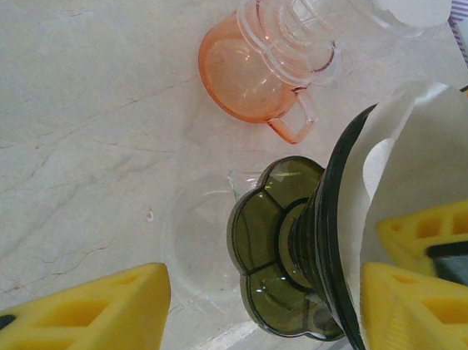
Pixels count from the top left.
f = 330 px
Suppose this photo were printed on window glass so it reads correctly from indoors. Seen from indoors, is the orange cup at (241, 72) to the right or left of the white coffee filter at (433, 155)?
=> left
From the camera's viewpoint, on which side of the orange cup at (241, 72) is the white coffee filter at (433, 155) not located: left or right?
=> left
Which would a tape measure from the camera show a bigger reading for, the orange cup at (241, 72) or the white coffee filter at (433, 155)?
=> the orange cup
